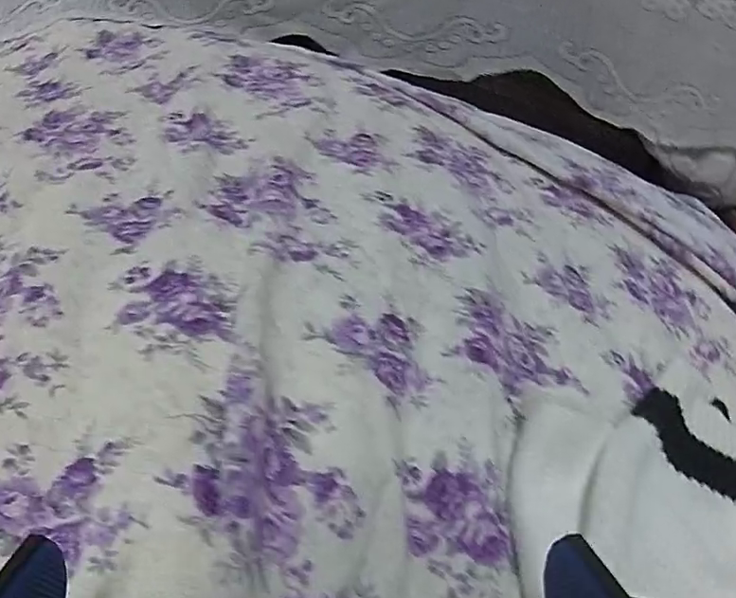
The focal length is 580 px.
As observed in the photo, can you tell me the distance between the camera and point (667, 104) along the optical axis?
0.51 m

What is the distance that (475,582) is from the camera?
0.17 meters

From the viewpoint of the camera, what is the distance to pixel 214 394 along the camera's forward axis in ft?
0.60

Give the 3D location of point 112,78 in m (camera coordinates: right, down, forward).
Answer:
(-0.194, -0.181, 0.407)

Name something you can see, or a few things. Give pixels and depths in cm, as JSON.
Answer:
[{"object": "garment", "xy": [691, 573], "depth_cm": 18.1}, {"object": "bedspread", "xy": [122, 327], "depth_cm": 21.1}]

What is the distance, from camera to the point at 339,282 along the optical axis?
263mm

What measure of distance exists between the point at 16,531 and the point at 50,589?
2.30 inches

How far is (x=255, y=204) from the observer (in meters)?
0.29

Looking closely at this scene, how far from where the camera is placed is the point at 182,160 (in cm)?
32.2

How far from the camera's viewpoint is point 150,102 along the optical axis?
377mm

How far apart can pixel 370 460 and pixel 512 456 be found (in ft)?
0.19

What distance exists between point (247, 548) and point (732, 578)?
7.47 inches

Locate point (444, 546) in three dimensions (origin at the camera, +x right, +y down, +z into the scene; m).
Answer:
(0.027, 0.082, 0.183)

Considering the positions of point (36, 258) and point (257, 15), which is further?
point (257, 15)

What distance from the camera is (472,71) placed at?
0.54 metres

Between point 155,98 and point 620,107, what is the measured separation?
1.401ft

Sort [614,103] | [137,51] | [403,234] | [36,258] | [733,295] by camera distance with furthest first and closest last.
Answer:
[614,103], [137,51], [733,295], [403,234], [36,258]

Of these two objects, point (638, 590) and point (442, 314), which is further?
point (442, 314)
